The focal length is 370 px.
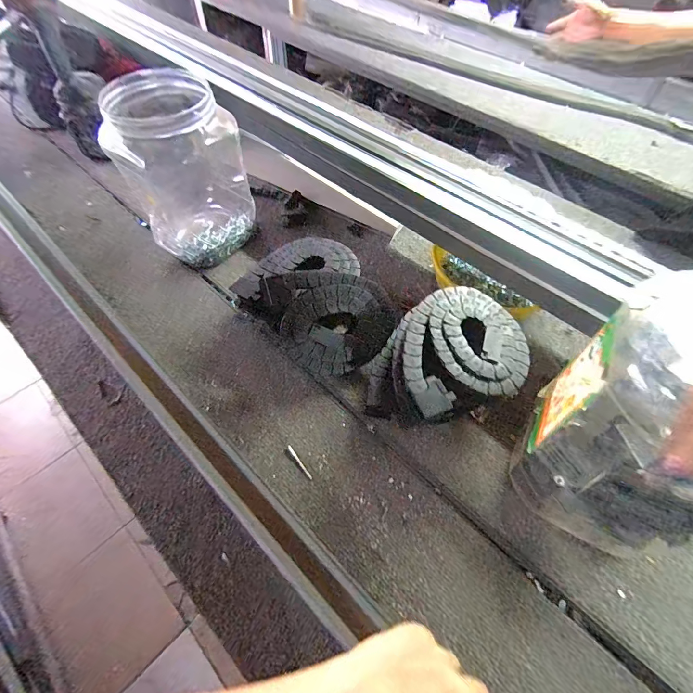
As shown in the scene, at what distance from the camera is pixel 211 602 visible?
375 mm

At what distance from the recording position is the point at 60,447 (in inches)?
68.62

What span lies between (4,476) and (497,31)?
9.696 ft

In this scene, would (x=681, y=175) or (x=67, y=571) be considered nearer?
(x=681, y=175)

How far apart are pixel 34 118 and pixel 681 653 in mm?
1503

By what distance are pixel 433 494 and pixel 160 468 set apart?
32.6cm

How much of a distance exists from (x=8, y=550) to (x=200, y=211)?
1.550 m

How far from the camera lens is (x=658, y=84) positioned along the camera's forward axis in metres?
1.283

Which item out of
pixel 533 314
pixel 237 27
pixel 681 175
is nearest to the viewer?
pixel 533 314

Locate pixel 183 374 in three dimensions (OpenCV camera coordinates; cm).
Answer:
(-22.7, 3.9, 51.1)

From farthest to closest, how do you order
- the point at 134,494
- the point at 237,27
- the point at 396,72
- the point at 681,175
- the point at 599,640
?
1. the point at 237,27
2. the point at 396,72
3. the point at 681,175
4. the point at 134,494
5. the point at 599,640

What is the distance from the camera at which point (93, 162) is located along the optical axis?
82.4cm

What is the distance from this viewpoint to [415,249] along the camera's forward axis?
2.130 ft

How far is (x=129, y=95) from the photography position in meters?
0.509

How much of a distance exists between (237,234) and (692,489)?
641mm

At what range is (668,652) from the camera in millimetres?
352

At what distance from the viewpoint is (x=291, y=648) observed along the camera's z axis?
351 mm

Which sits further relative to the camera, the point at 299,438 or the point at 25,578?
the point at 25,578

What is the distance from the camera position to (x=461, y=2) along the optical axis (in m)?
1.631

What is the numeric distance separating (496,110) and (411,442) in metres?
1.476

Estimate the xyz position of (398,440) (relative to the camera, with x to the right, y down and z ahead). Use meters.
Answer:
(0.065, 0.117, 0.458)

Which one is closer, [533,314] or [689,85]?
[533,314]

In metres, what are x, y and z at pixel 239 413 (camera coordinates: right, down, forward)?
(-0.140, 0.088, 0.482)
